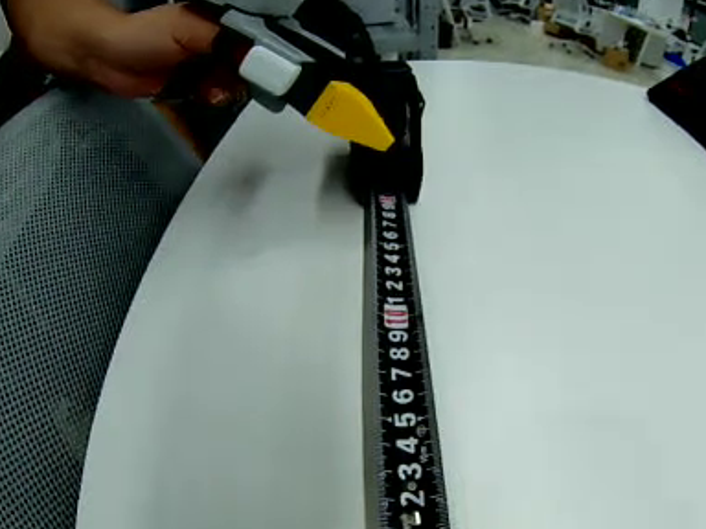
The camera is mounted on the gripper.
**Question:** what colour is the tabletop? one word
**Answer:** white

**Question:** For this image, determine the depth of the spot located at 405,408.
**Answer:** roughly 138 mm

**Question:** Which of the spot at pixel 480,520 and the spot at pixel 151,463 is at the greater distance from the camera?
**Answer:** the spot at pixel 151,463

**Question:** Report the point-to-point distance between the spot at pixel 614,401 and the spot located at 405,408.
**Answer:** roughly 96 mm

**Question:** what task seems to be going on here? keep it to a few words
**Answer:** extending or retracting a tape measure

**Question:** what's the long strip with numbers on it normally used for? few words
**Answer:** measuring lengths

